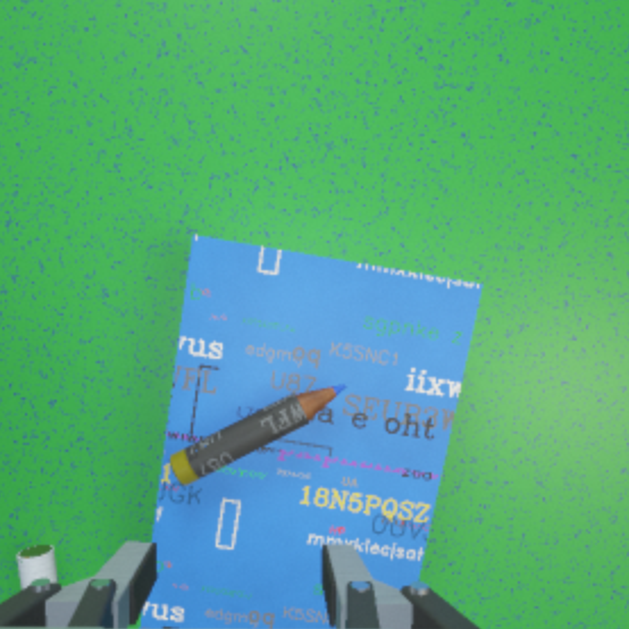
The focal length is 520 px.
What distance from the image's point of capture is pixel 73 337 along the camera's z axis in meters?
0.27

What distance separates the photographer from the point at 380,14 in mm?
285

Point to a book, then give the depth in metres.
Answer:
[323,471], 0.240 metres

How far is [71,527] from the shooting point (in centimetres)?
26.2

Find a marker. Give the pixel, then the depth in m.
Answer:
(250, 434), 0.222 m

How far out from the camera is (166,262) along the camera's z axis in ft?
0.89

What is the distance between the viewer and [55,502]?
0.26m

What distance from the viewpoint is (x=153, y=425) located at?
26.8 centimetres

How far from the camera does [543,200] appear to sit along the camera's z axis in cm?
28.9

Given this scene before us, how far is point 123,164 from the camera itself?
27.2cm
